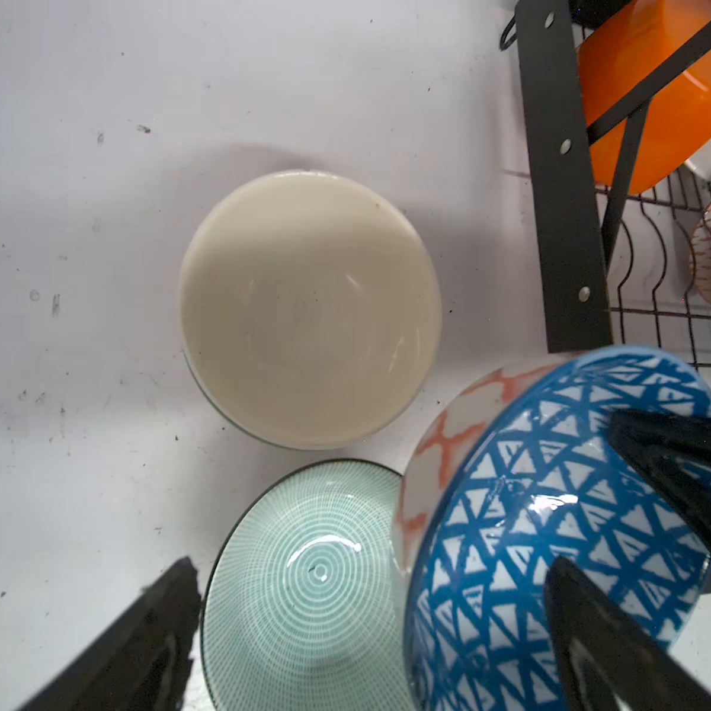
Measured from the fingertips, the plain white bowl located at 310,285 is 0.16 metres away.
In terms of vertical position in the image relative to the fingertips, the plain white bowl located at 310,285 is further up.
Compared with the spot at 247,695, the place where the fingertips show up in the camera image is higher.
